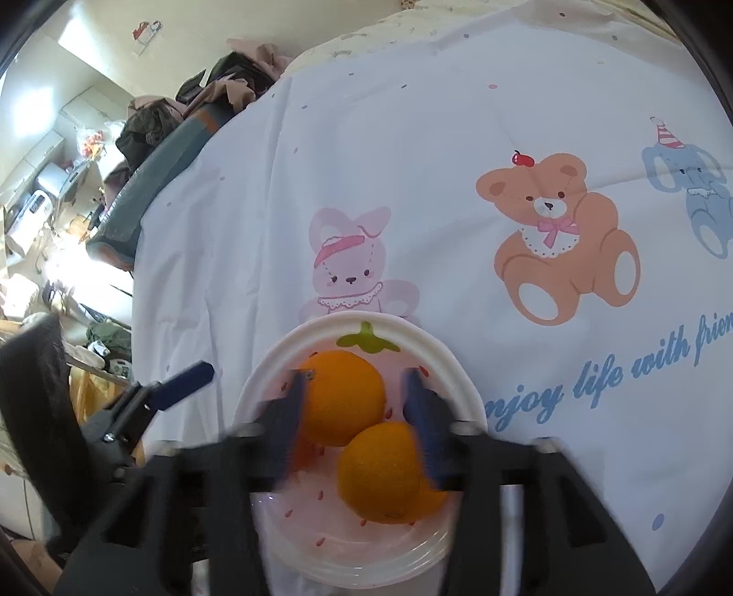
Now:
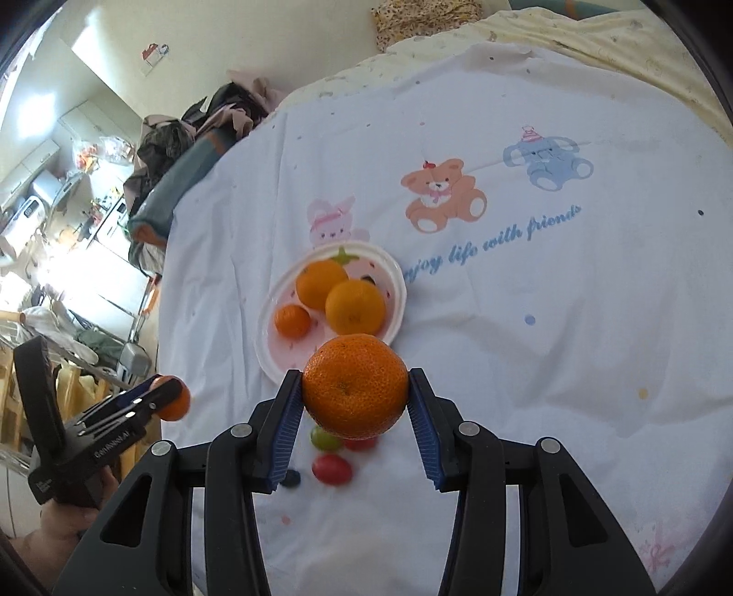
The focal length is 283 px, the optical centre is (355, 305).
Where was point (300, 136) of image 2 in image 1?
[306, 105]
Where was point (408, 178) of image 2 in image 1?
[491, 182]
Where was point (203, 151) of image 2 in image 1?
[189, 134]
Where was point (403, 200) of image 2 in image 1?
[486, 229]
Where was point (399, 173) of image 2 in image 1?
[469, 169]
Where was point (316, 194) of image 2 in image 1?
[325, 196]
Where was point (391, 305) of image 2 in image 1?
hidden
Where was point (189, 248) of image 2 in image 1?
[158, 275]
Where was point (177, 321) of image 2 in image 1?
[152, 373]
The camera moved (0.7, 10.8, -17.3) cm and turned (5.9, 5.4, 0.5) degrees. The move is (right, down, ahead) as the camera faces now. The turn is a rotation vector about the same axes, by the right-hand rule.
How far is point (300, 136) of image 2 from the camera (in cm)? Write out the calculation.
In image 1: (306, 105)
Lens distortion: too large to triangulate
Depth ≈ 58.6 cm
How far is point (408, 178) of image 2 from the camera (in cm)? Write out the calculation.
In image 1: (491, 182)
Lens distortion: too large to triangulate
Depth ≈ 37.9 cm
